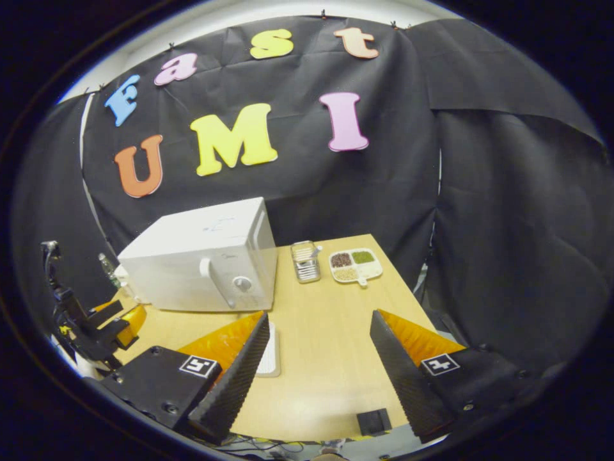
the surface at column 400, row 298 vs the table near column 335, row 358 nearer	the table near column 335, row 358
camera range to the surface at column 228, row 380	6 centimeters
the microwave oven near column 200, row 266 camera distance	40 centimeters
